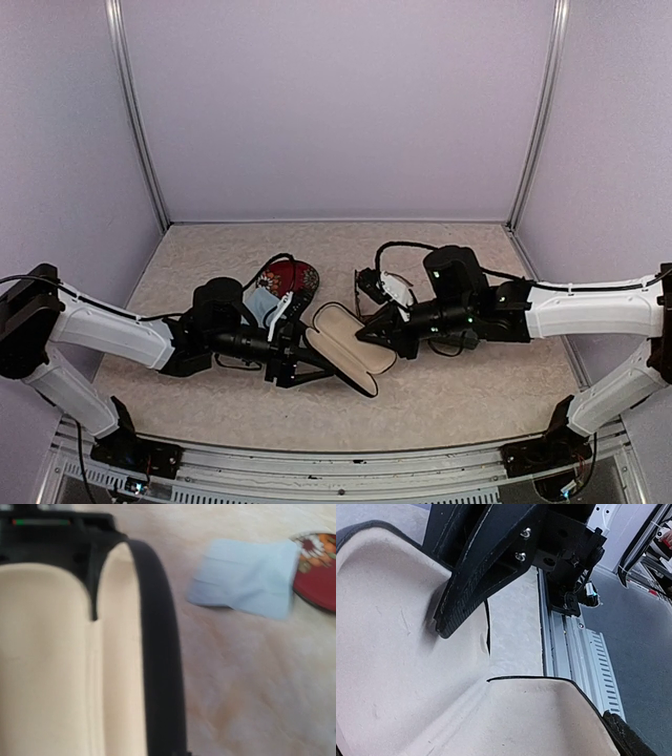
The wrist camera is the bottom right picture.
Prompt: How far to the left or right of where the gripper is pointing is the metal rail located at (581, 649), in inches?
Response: 3.7 inches right

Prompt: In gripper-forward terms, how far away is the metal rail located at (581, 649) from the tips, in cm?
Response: 27.0 centimeters

